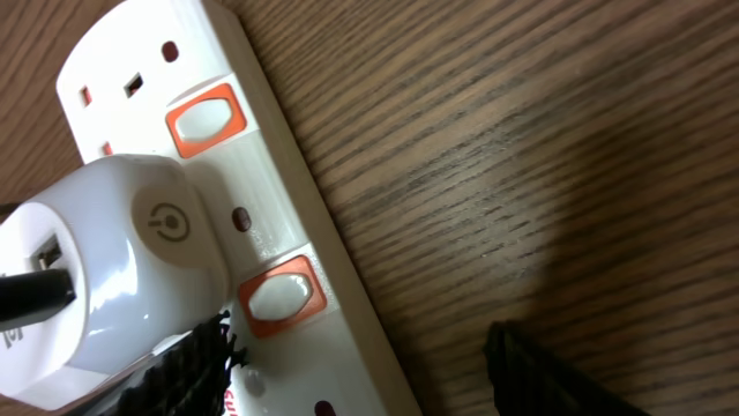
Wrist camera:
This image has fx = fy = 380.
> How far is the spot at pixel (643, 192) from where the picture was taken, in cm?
Around 8.5 centimetres
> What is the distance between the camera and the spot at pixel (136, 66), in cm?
Around 11.4 centimetres
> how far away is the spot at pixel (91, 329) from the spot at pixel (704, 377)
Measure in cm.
Around 13.1 centimetres
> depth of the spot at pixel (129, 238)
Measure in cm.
Around 7.4 centimetres
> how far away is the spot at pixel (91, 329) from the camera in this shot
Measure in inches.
Around 2.9 inches
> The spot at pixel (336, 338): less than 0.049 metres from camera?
No
